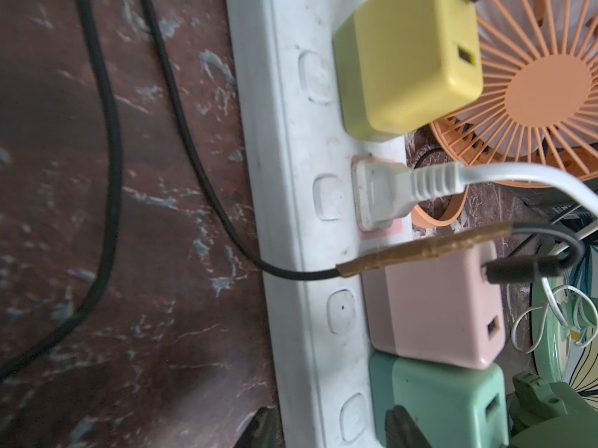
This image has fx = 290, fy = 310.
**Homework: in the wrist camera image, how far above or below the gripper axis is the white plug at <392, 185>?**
61 mm up

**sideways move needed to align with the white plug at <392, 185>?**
24 mm right

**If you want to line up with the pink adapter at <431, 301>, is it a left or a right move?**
right

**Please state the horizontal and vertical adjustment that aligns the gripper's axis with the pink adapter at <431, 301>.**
35 mm right and 29 mm up

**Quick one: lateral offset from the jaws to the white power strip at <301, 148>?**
10 mm left

